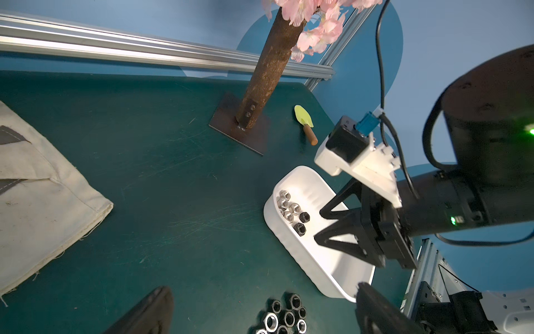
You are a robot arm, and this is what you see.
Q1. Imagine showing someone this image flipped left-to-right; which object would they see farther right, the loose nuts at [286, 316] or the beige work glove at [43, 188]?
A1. The beige work glove

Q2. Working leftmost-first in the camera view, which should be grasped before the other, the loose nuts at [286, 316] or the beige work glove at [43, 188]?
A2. The beige work glove

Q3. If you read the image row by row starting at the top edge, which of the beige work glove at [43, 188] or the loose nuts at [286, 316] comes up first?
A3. The beige work glove

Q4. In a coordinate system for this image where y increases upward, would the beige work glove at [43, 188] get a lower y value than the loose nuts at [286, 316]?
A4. No

